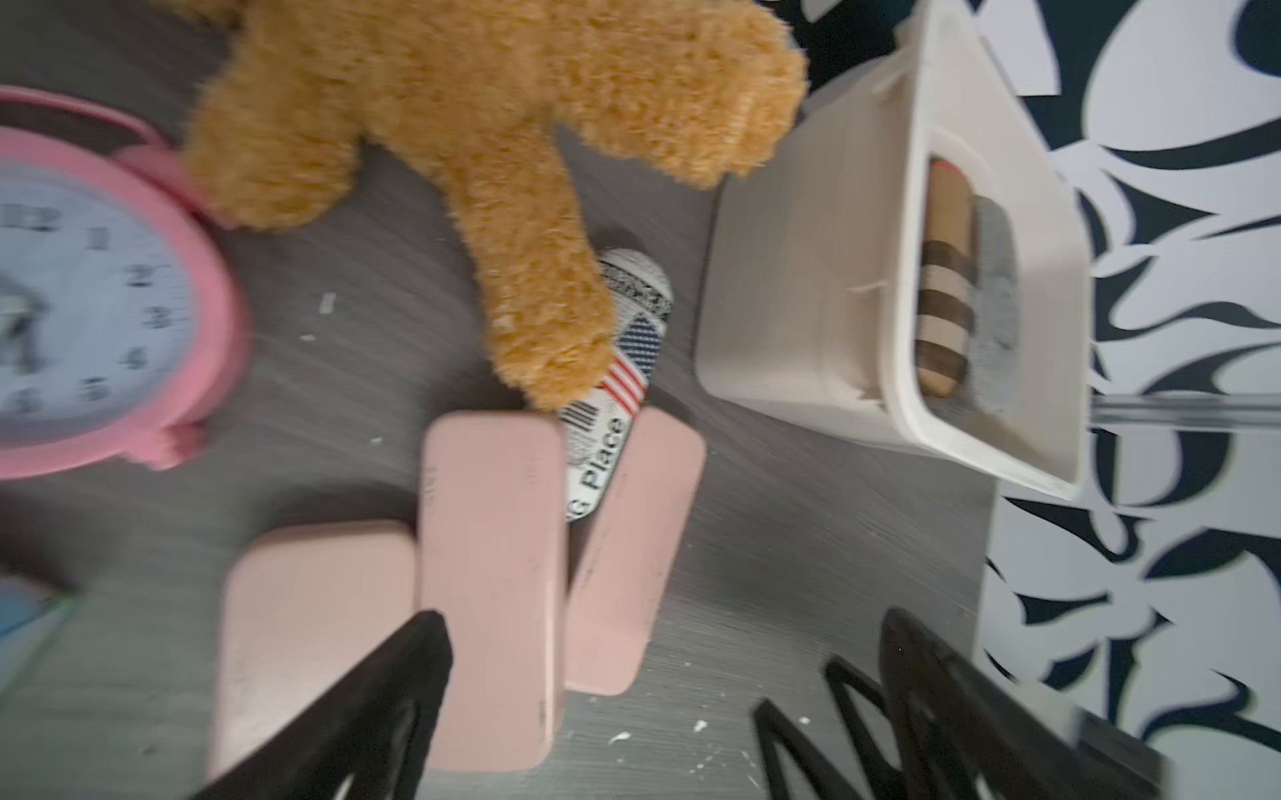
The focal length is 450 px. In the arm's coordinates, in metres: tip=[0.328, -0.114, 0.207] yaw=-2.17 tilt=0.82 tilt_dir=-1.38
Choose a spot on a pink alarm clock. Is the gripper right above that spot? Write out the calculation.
Pink alarm clock: pixel (122, 309)
Where the gripper would land: (462, 517)
Offset right in the picture ≈ -0.113 m
Offset up in the picture ≈ 0.078 m
Picture right, in the arm's axes = (cos(yaw), sin(yaw)) = (cos(-2.17), sin(-2.17)) = (-0.564, -0.826)
Picture up, in the arm's axes = (-sin(yaw), cos(yaw)) = (0.826, -0.564)
Move = offset right × picture right + offset up × picture up = -0.113 × (-0.564, -0.826) + 0.078 × (0.826, -0.564) = (0.128, 0.049) m
Target = tip + move = (0.328, -0.114) + (0.128, 0.049) = (0.456, -0.065) m
Distance to move = √(0.128² + 0.049²) = 0.137 m
Lined up (within 0.02 m)? 0.137 ≥ 0.02, so no
